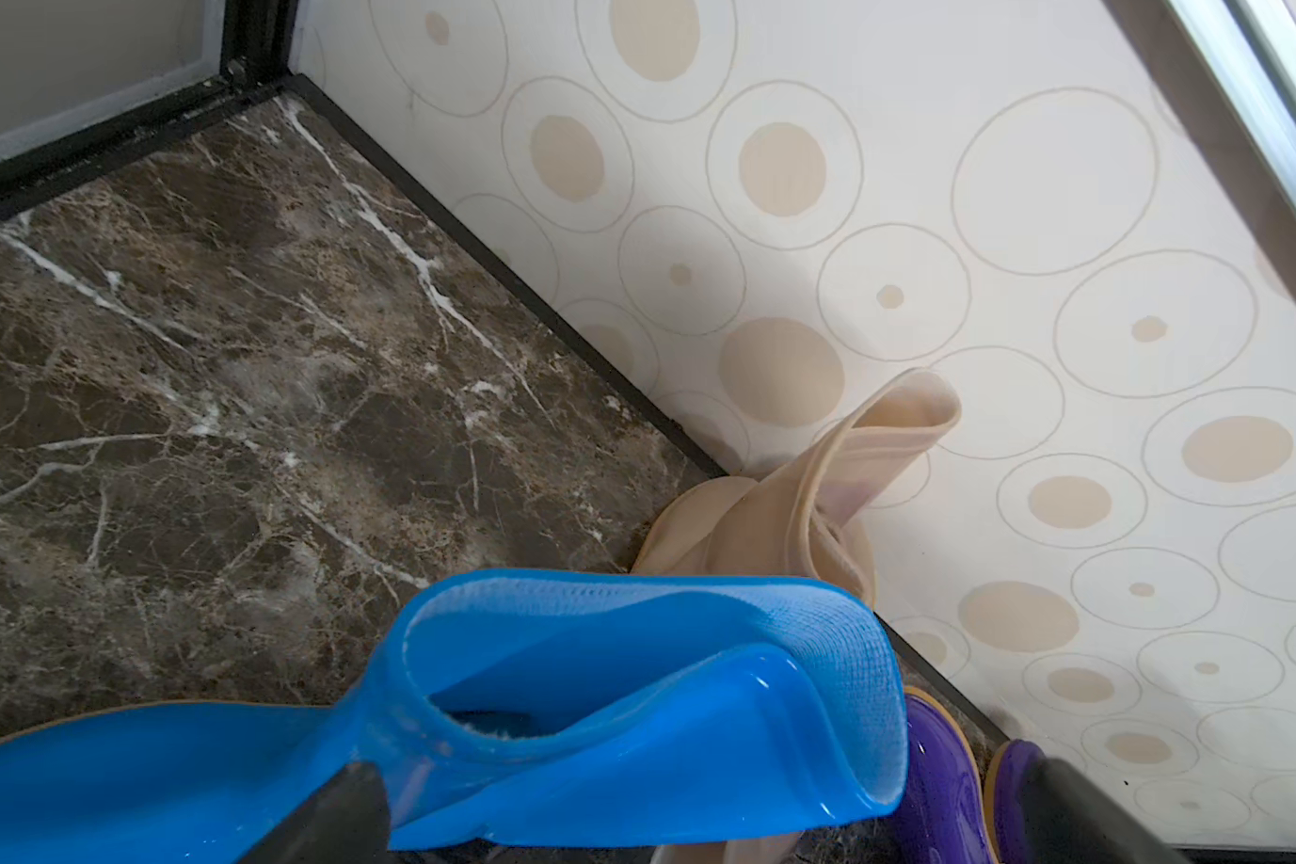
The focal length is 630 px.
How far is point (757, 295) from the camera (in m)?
0.481
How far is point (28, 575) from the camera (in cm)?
27.9
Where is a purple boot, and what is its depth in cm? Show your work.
Position in the image: (942, 832)
Endpoints: (896, 836), (982, 808)
Size in pixels = √((982 − 896)² + (836 − 808)²) = 90 px
True size ≈ 7.0 cm
Distance = focal length × true size / size in pixels = 630 × 7.0 / 90 = 49.0 cm
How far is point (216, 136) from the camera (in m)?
0.401
